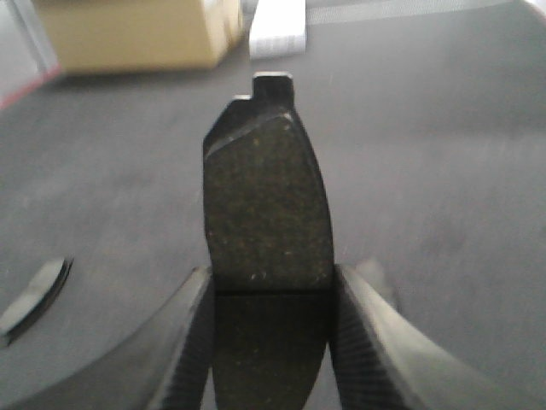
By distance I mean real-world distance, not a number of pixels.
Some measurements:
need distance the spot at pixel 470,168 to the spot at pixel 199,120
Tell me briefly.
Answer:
~18.8 inches
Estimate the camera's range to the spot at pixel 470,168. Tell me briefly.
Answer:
Close to 21.5 inches.
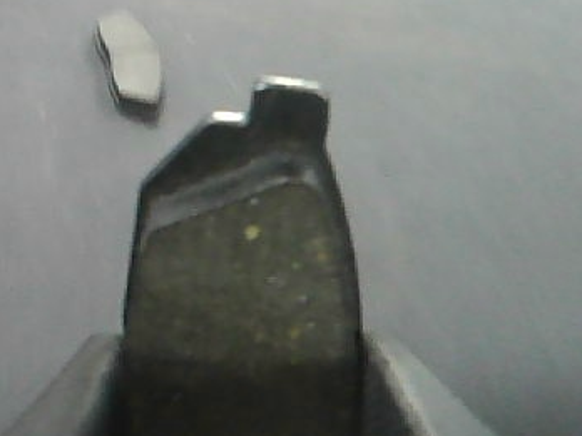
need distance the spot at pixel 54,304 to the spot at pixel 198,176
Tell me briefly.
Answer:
~12.2 inches
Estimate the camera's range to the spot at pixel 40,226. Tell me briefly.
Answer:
Close to 17.2 inches.
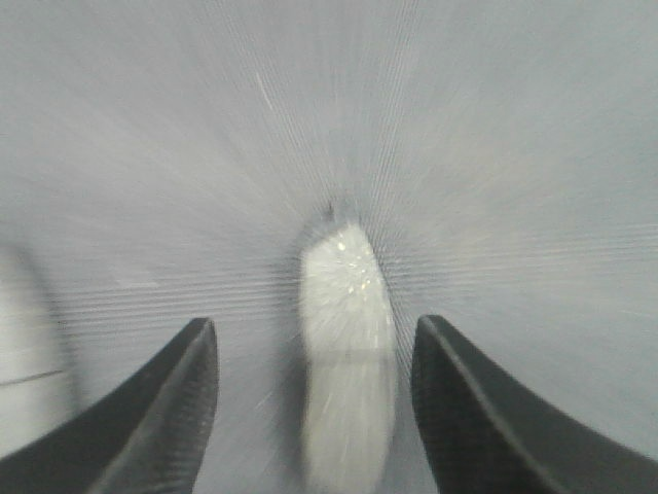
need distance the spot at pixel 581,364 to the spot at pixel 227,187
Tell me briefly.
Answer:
~6.5 inches
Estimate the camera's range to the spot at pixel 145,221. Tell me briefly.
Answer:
Close to 8.0 inches.
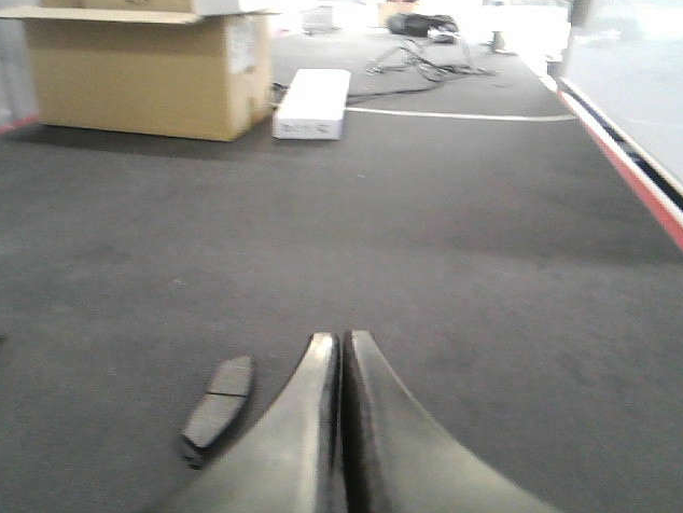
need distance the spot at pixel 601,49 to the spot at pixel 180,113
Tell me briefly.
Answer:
~40.9 inches
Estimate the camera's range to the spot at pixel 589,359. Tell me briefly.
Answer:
Close to 19.9 inches.
